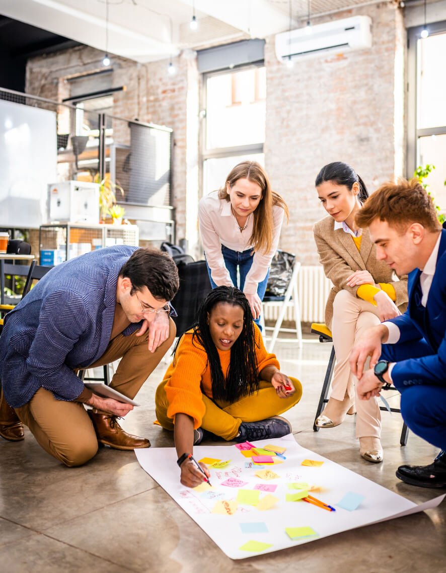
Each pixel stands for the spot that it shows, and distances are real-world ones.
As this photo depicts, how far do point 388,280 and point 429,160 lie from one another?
405cm

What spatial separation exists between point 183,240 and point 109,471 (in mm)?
5051

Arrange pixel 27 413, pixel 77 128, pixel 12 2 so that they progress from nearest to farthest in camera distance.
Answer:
1. pixel 27 413
2. pixel 12 2
3. pixel 77 128

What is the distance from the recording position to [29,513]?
1.65 m

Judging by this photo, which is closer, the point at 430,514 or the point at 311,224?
the point at 430,514

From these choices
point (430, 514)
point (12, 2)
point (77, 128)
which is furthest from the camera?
point (77, 128)

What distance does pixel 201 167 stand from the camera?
7539 millimetres

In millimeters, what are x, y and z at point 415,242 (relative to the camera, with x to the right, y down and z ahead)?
(540, -124, 1624)

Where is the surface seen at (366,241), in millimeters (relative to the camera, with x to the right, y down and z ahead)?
(615, -194, 2479)

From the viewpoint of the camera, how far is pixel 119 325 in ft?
7.23

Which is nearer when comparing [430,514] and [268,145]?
[430,514]

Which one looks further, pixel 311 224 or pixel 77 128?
pixel 77 128

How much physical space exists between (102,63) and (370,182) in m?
4.09

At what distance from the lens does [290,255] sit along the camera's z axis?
18.5ft

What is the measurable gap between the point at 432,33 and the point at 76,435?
221 inches

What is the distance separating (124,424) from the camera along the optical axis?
8.73 feet

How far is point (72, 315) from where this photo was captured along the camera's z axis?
75.5 inches

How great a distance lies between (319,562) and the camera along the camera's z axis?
1.38 metres

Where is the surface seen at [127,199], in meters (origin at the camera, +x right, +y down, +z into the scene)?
(-1.16, -1.06, 7.02)

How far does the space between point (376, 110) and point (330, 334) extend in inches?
160

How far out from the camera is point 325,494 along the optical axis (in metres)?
1.75

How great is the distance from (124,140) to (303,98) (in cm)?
236

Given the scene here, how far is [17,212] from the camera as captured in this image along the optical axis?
6402 millimetres
